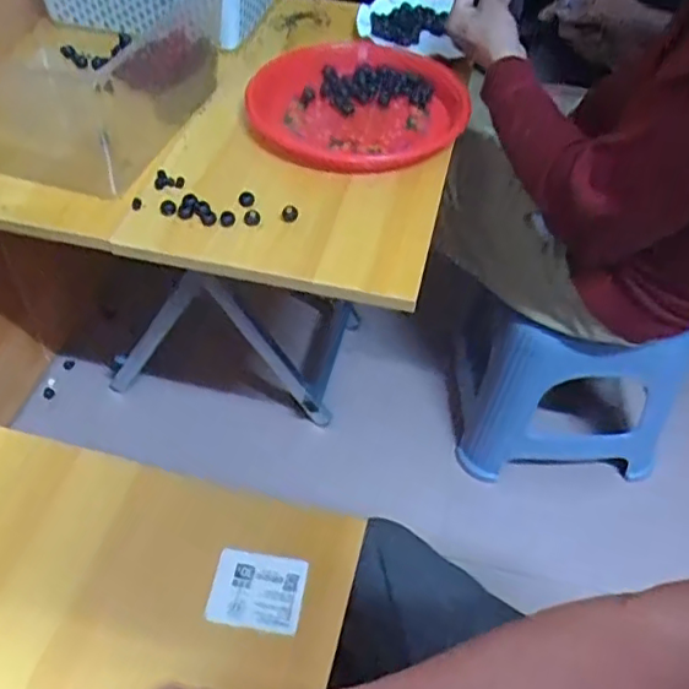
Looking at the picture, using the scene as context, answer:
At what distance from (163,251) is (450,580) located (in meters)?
0.39

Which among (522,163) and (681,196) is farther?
(522,163)

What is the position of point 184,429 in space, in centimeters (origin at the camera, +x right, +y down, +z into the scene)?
(-25.6, 13.6, 112.4)

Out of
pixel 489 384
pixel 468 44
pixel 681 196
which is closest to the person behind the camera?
pixel 681 196

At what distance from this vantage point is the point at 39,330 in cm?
111.1

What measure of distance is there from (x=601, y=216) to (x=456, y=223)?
0.28m

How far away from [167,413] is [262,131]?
53.6cm

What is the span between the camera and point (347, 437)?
44.45 inches

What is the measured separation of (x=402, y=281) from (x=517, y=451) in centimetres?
42.9

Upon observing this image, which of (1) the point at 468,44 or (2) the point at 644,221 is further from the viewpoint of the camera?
(1) the point at 468,44

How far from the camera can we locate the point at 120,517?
488mm

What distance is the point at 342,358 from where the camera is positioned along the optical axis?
3.671ft

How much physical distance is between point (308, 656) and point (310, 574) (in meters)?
0.05

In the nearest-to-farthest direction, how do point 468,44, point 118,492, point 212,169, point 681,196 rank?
1. point 118,492
2. point 681,196
3. point 212,169
4. point 468,44

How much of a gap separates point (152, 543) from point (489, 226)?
0.62 m

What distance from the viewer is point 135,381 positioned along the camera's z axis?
1.16m

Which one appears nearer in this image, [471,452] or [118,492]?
[118,492]

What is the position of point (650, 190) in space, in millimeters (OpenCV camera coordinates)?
(277, -139, 636)

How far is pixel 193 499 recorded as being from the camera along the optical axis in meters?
0.50

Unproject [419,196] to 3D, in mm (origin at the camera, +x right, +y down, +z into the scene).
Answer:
(81, -159, 758)

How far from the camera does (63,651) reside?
0.42 m

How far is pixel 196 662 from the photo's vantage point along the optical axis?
42.3cm

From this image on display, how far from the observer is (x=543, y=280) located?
905mm
